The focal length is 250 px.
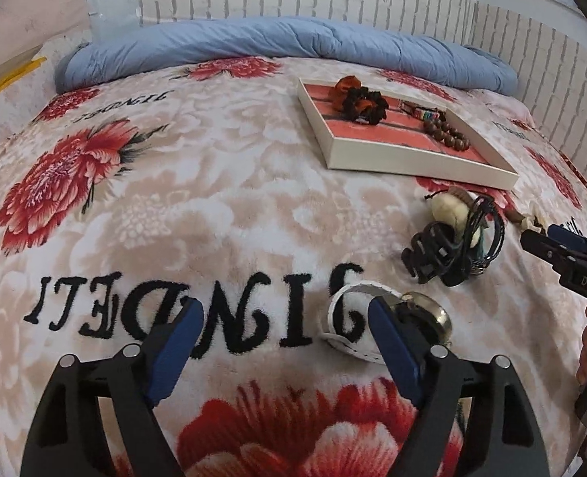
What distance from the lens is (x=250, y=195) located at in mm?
207

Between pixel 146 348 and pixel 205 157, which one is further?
pixel 205 157

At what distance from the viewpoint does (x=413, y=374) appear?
6.4 cm

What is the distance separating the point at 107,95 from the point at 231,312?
68.2cm

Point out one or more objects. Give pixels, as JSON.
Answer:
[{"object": "white bracelet", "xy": [351, 322]}]

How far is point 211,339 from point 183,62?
79.2cm

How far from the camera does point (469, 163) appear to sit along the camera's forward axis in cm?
23.6

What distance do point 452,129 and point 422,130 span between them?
0.081 metres

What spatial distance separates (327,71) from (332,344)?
64.3 centimetres

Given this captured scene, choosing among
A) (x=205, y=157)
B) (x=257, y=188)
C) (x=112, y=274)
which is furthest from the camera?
(x=205, y=157)

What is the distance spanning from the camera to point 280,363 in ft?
0.408

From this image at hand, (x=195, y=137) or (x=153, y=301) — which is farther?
(x=195, y=137)

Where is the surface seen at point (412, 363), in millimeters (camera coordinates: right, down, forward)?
(39, 40, 66)

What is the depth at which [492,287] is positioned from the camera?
168 mm

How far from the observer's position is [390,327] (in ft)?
0.280

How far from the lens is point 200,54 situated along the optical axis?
0.559m

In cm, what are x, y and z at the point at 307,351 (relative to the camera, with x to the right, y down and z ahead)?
(0.8, 6.4, 13.0)

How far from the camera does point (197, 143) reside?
0.841 feet
